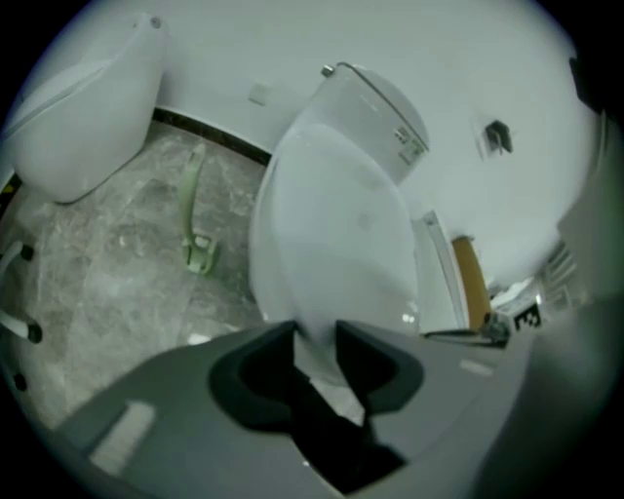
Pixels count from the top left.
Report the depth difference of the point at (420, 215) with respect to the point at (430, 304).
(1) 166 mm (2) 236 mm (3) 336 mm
(3)
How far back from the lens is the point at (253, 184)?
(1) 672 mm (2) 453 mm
(1)
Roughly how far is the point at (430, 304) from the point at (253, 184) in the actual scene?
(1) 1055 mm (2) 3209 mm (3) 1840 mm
(1)
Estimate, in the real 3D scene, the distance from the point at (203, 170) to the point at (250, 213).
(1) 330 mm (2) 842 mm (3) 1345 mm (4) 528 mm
(1)
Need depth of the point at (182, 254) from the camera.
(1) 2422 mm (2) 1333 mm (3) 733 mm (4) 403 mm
(4)
